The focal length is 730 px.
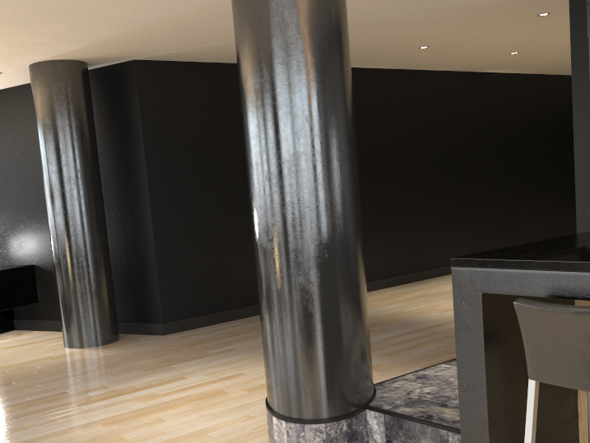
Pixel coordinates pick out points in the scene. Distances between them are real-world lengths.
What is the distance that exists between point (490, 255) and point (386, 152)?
6.79 meters

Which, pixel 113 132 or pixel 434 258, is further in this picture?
pixel 434 258

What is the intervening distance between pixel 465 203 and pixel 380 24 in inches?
166

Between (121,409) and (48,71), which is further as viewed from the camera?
(48,71)

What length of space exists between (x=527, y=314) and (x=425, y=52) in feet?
21.5

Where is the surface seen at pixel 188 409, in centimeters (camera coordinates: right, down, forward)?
(-69, 122, 462)

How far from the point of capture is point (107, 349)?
6.77 m

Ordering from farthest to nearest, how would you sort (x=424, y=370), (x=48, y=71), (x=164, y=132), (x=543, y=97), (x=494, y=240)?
(x=543, y=97), (x=494, y=240), (x=164, y=132), (x=48, y=71), (x=424, y=370)

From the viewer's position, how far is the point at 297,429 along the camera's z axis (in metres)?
3.56

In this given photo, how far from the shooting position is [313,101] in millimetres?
3485

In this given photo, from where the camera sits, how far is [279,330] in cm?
359

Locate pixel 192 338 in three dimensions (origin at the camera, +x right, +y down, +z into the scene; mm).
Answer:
(-992, 1140, 6967)

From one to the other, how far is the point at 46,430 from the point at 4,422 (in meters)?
0.44

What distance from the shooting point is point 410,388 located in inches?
156

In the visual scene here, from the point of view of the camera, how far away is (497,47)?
856cm

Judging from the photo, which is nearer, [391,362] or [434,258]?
[391,362]

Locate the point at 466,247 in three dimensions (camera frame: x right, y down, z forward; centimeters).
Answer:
(240, 37, 1029)

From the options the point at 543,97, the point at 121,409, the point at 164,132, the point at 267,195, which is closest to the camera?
the point at 267,195

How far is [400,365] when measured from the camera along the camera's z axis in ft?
17.5

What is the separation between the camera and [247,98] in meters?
3.63

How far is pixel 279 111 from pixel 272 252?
0.67 meters

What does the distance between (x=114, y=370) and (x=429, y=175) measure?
5430 millimetres

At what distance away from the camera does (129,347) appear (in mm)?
6769
